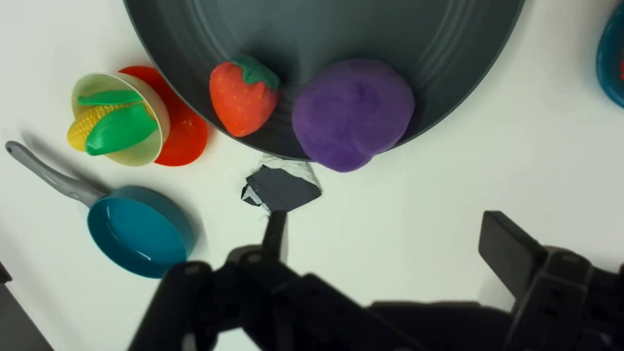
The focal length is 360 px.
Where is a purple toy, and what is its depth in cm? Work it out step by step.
Position in the image: (351, 110)
Edges: (308, 155), (393, 70)
Span in pixels = sqrt((393 - 308)^2 + (155 - 70)^2) = 120 px
Real span: about 7.9 cm
Depth = focal length * real span / span in pixels = 360 * 7.9 / 120 = 23.7 cm
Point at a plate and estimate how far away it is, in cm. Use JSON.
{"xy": [360, 24], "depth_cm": 25.2}
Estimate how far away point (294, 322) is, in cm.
9.1
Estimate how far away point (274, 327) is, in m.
0.10
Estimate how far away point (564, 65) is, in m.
0.24
